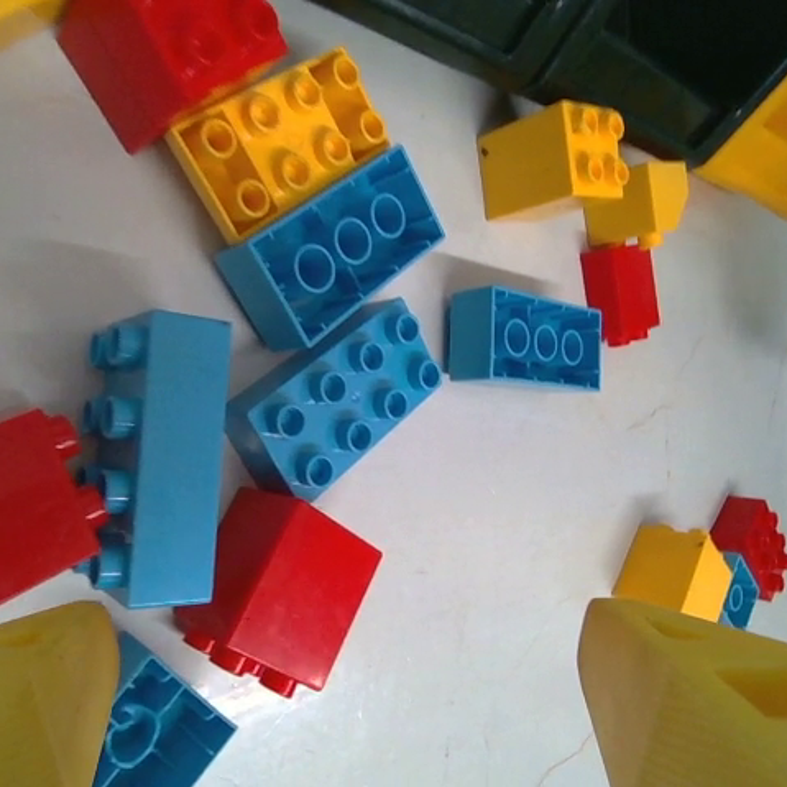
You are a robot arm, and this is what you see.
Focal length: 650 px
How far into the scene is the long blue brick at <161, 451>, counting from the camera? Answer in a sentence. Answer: The camera is 13.8 cm from the long blue brick at <161, 451>.
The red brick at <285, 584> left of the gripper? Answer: yes
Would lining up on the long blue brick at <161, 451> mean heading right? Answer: no
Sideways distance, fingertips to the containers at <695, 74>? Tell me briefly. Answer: Estimate: 13.7 cm right.
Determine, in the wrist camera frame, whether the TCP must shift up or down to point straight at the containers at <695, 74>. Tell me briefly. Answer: Up in the wrist-cam view.
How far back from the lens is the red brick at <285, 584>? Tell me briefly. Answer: Estimated at 15.5 cm.
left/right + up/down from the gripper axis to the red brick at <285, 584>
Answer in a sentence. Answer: To center the red brick at <285, 584> on the tool axis, the gripper moves 1.4 cm left and 3.7 cm down.
